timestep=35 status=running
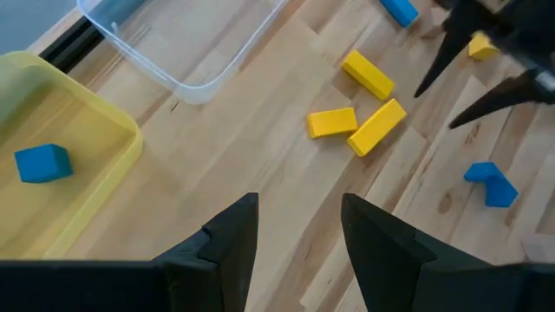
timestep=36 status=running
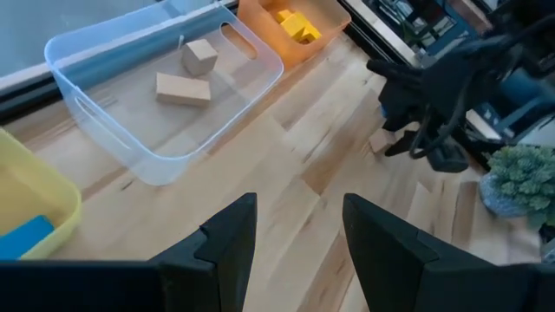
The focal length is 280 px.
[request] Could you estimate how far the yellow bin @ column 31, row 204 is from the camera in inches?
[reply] roughly 8.9 inches
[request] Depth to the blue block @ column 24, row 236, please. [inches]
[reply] roughly 7.9 inches
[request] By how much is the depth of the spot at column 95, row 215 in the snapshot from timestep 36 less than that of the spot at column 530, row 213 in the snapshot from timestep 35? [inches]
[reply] 7.2 inches
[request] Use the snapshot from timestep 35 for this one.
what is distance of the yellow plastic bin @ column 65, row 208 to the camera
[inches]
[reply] roughly 11.1 inches
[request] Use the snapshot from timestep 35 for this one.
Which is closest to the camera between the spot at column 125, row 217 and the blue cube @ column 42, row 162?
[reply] the blue cube @ column 42, row 162
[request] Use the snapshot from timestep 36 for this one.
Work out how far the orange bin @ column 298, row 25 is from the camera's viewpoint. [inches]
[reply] roughly 18.1 inches
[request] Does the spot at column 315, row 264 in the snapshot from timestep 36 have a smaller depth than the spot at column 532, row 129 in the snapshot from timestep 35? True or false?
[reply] true
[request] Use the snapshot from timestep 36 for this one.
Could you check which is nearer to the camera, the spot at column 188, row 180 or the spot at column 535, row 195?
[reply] the spot at column 188, row 180
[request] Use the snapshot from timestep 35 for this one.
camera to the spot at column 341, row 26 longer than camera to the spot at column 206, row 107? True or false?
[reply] true
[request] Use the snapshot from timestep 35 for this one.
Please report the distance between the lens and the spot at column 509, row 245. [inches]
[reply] roughly 16.1 inches
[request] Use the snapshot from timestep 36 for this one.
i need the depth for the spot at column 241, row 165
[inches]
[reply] roughly 13.1 inches
